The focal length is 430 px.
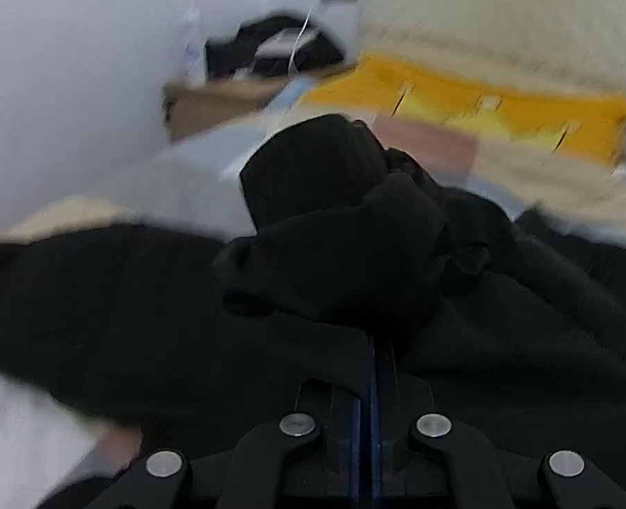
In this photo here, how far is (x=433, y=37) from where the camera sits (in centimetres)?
86.7

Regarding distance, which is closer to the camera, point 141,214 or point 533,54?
point 141,214

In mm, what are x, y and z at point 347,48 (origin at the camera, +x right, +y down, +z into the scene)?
(92, -613, 1171)

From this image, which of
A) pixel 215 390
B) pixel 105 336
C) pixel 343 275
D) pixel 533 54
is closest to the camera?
pixel 343 275

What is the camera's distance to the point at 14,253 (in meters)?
0.374

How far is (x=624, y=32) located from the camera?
596 mm

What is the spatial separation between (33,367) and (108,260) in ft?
0.387

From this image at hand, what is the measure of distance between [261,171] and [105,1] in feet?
3.574

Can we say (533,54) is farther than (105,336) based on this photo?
Yes

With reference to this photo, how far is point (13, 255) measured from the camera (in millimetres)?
373

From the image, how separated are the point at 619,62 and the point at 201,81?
1.015 m

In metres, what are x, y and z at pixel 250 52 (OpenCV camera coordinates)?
(-0.189, -0.566, 1.110)

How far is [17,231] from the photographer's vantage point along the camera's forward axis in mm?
537

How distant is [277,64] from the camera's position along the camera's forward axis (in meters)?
1.053

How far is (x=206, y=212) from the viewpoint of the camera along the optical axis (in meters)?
0.540

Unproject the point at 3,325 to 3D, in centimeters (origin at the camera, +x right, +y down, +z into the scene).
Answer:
(-28.4, 6.8, 31.2)

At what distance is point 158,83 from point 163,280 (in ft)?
3.196

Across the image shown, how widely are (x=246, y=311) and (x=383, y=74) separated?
0.829 meters

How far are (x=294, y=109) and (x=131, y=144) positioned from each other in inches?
23.37

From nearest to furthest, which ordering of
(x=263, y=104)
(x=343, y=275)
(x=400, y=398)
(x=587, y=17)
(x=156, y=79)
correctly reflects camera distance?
(x=400, y=398) → (x=343, y=275) → (x=587, y=17) → (x=263, y=104) → (x=156, y=79)

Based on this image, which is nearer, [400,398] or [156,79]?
[400,398]

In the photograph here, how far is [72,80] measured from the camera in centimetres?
90.1

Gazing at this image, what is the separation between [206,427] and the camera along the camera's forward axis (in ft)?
0.824
